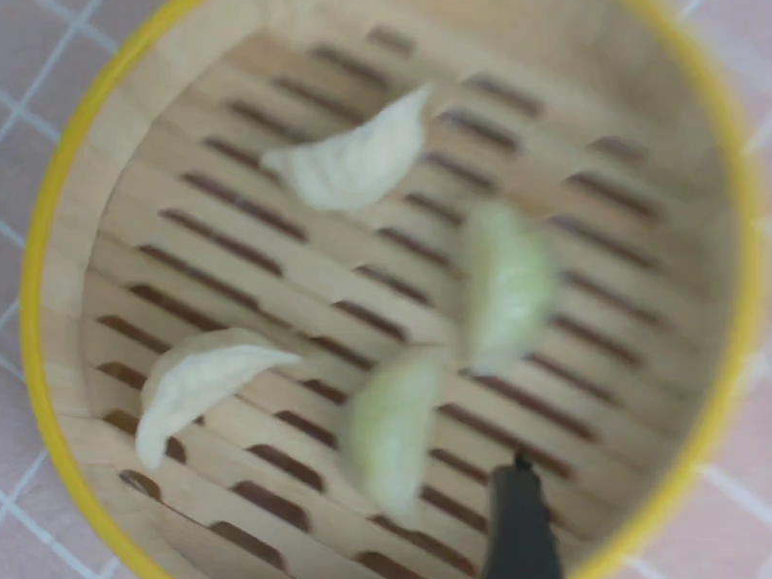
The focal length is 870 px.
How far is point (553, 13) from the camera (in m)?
0.282
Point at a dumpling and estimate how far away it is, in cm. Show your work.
Position in the image: (343, 171)
Opposite edges: (349, 132), (377, 199)
Span in the image = √((377 - 349)² + (199 - 132)²) = 73 px
Real span ≈ 2.4 cm
Depth = focal length × real span / span in the image = 870 × 2.4 / 73 = 28.6 cm
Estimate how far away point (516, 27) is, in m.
0.288
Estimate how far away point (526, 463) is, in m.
0.282
